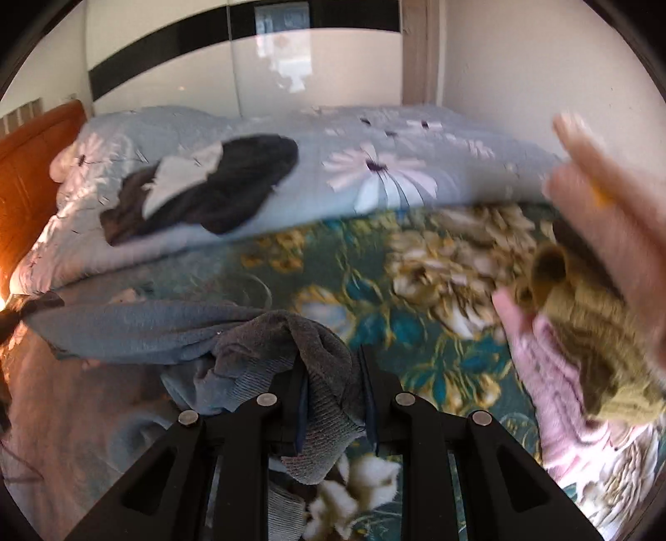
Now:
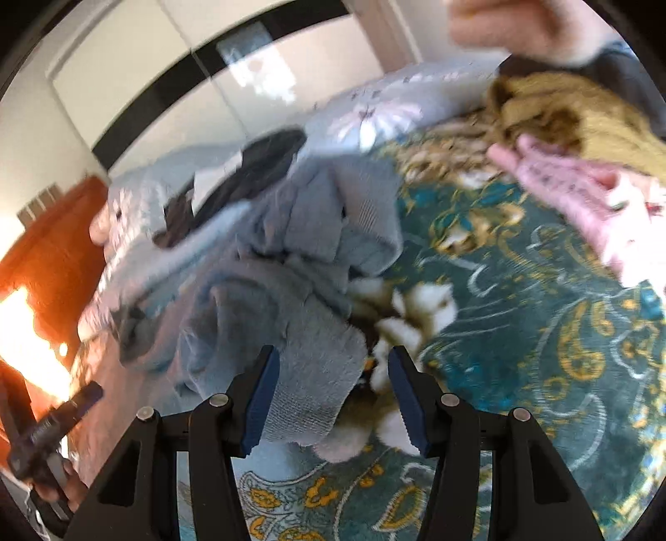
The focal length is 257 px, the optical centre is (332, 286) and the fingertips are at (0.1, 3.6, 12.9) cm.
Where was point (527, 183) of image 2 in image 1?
[518, 356]
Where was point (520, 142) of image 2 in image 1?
[537, 321]
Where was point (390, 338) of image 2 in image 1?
[327, 501]
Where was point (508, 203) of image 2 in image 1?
[489, 375]
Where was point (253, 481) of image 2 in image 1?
out of view
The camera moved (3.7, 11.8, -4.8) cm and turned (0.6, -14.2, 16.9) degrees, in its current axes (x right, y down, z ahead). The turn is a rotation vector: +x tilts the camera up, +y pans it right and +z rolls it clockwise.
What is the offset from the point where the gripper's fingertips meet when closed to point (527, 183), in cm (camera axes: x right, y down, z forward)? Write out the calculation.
Same point in image 1: (518, 356)
Lens distortion: significant, but it mostly cancels in the depth
With the camera's turn undone = (518, 356) rotated by (-0.6, 14.2, -16.9) degrees = (658, 294)
Parallax in x = 658 - 527 = 131 px
Pixels from centre = 658 - 332 = 326 px
Depth = (focal length * move right - pixels from centre * move ahead) / parallax = (257 * 3.7 - 326 * (-4.8)) / 131 = (950.9 - (-1564.8)) / 131 = 2515.7 / 131 = 19.2 cm
Right of the camera: about 20.3 cm
Down from the camera: about -10.7 cm
Offset = (right, down, depth) - fingertips = (20.3, -10.7, 19.2) - (0.1, 3.6, 12.9) = (20.2, -14.3, 6.3) cm
Between the fingers? no
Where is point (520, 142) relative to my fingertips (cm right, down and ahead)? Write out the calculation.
Same point in image 1: (537, 321)
Lens distortion: significant, but it mostly cancels in the depth
With the camera's turn undone = (537, 321) rotated by (-0.6, 14.2, -16.9) degrees = (672, 244)
Parallax in x = 672 - 520 = 152 px
Pixels from centre = 672 - 332 = 340 px
Depth = (focal length * move right - pixels from centre * move ahead) / parallax = (257 * 3.7 - 340 * (-4.8)) / 152 = (950.9 - (-1632)) / 152 = 2582.9 / 152 = 17.0 cm
Right of the camera: about 18.6 cm
Down from the camera: about -14.2 cm
Offset = (right, down, depth) - fingertips = (18.6, -14.2, 17.0) - (0.1, 3.6, 12.9) = (18.5, -17.8, 4.1) cm
Between the fingers? no
